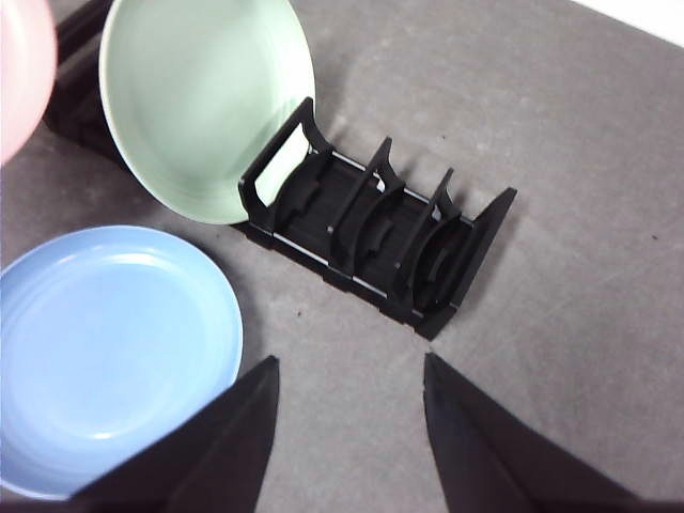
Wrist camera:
Operator question: how far should I jog the arm left/right and up/down to center on the pale green plate at (203, 77)?
Left by 4.6 inches, up by 2.5 inches.

Operator question: how far should I jog the arm left/right and up/down to center on the pink plate at (29, 42)?
Left by 7.3 inches, up by 3.4 inches.

How far apart sideways are the gripper tips and the blue plate at (122, 326), and in what direction?
Left by 7.1 inches.

How far must the jaws travel forward to reach the level of the pink plate at (29, 42)?
Around 7.7 inches.

